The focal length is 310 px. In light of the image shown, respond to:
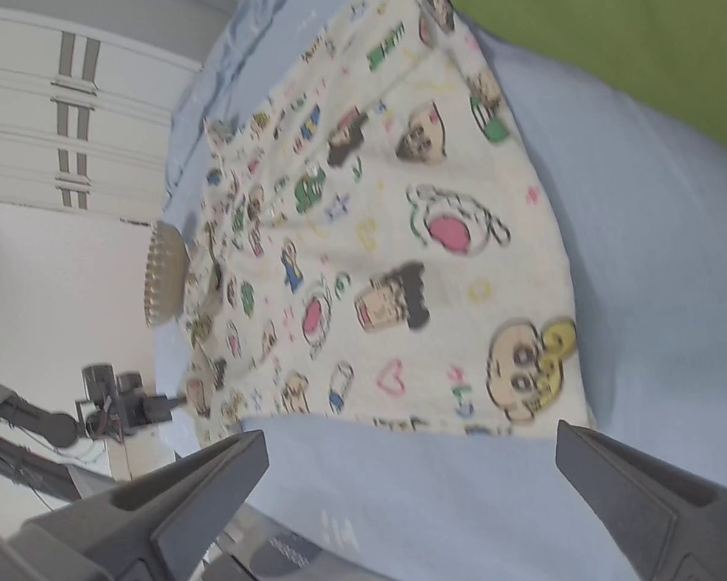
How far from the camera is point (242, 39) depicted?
0.592 metres

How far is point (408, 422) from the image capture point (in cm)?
17.7

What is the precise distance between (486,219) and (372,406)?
13.5cm

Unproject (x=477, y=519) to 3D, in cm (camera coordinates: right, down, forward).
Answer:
(5.9, 12.7, 14.2)

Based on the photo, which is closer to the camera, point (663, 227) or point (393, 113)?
point (663, 227)

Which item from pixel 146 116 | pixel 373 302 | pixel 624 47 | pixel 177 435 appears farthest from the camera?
pixel 146 116

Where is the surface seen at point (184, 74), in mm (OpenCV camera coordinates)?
(-839, -953, 1158)

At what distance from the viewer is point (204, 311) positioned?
1.562 feet

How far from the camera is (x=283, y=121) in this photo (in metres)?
0.344

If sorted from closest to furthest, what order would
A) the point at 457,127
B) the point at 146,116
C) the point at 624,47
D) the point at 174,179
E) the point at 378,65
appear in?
the point at 624,47 → the point at 457,127 → the point at 378,65 → the point at 174,179 → the point at 146,116

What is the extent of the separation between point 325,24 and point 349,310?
34.9 centimetres

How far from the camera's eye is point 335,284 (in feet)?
0.761

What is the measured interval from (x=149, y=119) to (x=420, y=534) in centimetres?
193.6

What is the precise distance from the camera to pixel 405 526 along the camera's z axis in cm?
17.8

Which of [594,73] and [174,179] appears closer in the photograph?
[594,73]

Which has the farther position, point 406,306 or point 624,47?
point 406,306

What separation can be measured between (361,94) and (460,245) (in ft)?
0.568

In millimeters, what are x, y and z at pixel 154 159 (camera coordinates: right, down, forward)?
(-1267, -758, 1633)

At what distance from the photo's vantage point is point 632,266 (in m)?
0.100

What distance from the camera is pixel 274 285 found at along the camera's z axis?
1.089ft

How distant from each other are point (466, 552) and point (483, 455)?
6.6 cm

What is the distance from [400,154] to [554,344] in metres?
0.154

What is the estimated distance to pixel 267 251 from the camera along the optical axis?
33.7 centimetres
